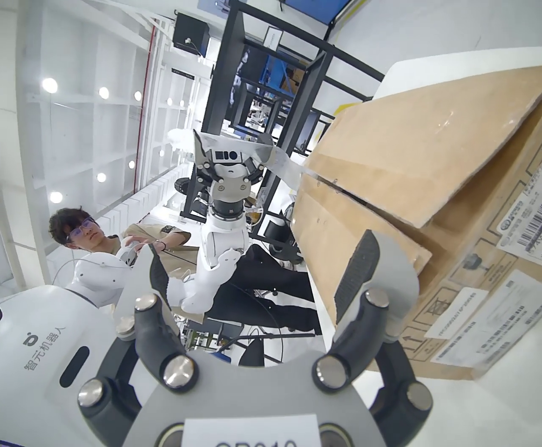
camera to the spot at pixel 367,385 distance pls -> 32.4 centimeters from the camera.
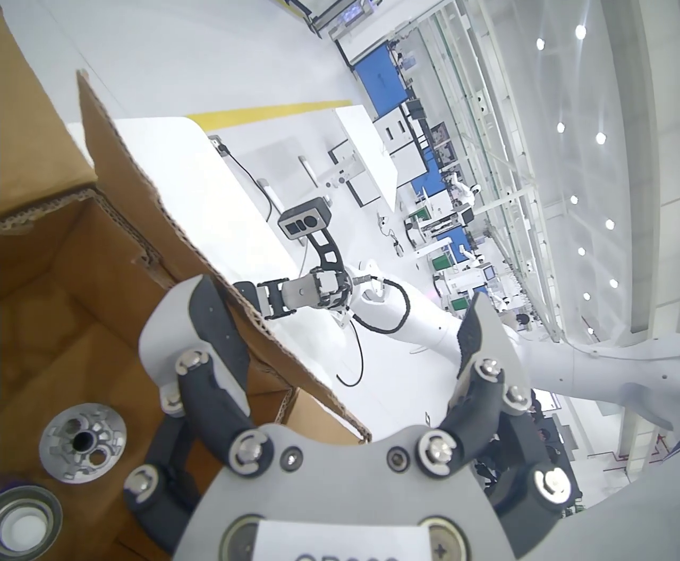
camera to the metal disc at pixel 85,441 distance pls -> 18.1 centimeters from the camera.
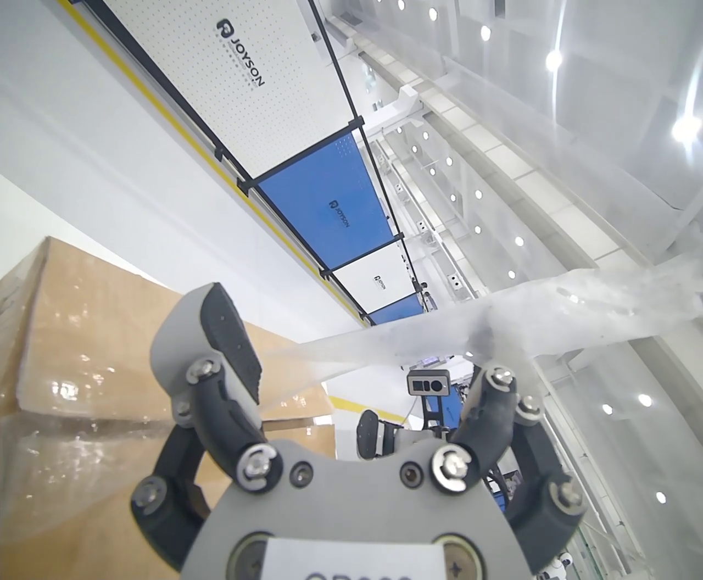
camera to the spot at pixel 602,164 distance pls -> 380.7 centimeters from the camera.
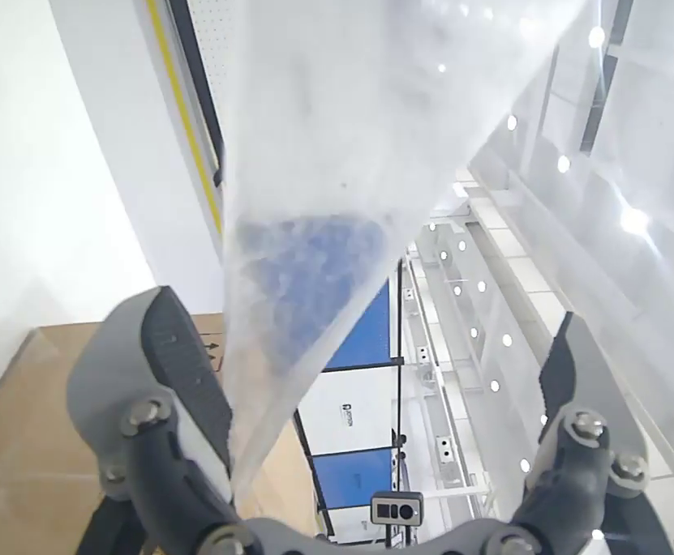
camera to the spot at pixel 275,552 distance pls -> 6.1 centimeters from the camera.
